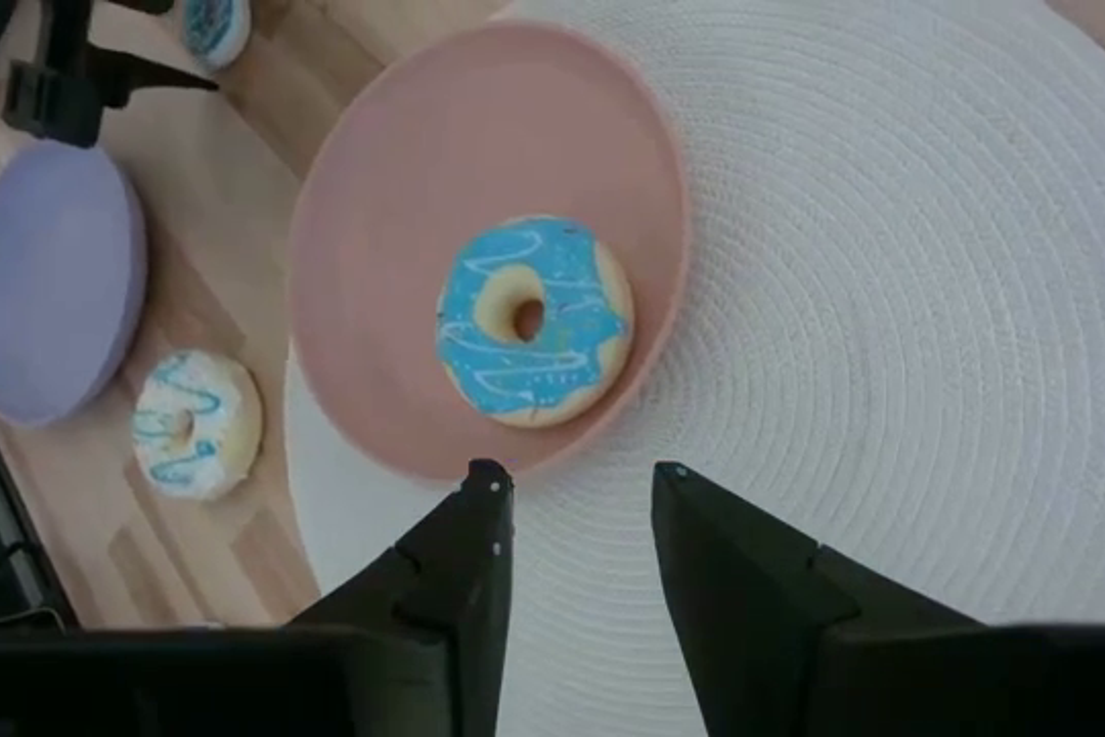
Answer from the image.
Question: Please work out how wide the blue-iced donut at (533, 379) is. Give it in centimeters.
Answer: Around 7.8 cm across.

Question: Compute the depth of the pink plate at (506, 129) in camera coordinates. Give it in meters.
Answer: Looks like 0.296 m.

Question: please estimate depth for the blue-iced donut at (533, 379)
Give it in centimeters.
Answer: Estimated at 24.9 cm.

